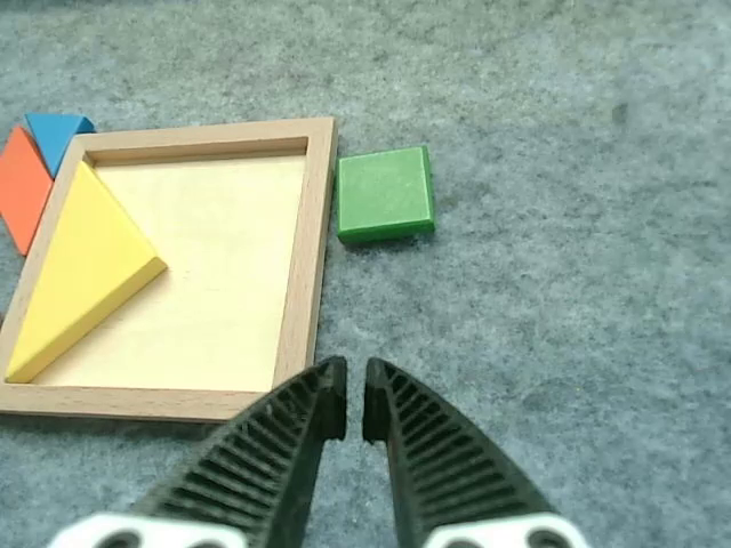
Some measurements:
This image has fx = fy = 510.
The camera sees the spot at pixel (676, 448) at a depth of 15 centimeters.
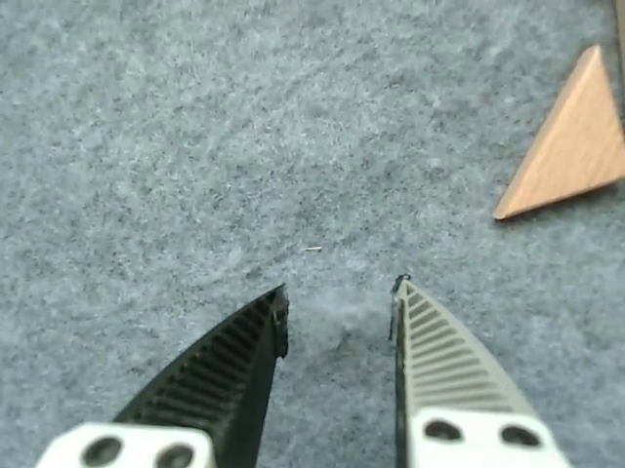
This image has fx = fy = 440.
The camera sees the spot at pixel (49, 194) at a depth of 14 centimeters.
